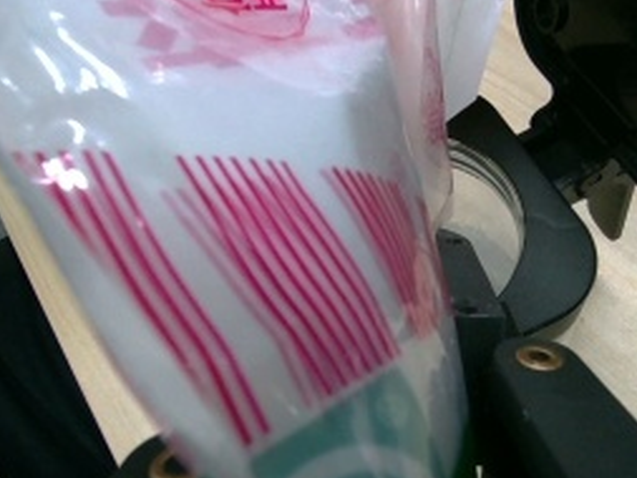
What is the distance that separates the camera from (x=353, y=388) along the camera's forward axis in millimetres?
61

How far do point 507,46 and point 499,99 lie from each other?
0.107ft

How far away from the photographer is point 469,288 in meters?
0.09

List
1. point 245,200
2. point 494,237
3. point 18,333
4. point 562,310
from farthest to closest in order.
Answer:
point 18,333 → point 494,237 → point 562,310 → point 245,200

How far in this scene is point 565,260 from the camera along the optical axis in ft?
0.38

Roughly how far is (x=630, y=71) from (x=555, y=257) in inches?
1.66

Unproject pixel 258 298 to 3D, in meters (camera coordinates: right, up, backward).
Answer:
(-0.006, -0.006, -0.056)

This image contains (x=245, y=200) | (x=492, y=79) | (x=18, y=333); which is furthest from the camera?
(x=18, y=333)

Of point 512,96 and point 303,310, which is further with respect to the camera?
point 512,96

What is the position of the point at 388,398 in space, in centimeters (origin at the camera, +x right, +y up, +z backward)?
(0.8, -1.8, -6.3)

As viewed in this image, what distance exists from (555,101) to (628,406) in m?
0.11

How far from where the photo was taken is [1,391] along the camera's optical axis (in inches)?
12.24

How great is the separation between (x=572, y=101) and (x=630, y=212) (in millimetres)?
96

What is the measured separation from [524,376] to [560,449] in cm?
1.3

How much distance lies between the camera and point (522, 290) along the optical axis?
0.382ft

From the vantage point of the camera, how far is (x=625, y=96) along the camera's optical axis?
0.366 feet

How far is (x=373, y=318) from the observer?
62 mm

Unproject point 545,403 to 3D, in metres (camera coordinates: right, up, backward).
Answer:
(0.027, -0.020, -0.063)

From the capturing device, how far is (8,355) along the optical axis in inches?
12.69

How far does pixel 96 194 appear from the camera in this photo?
0.05 m

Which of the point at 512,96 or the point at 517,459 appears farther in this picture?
the point at 512,96

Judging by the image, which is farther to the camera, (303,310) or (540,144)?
(540,144)

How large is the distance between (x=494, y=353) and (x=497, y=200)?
0.07 m
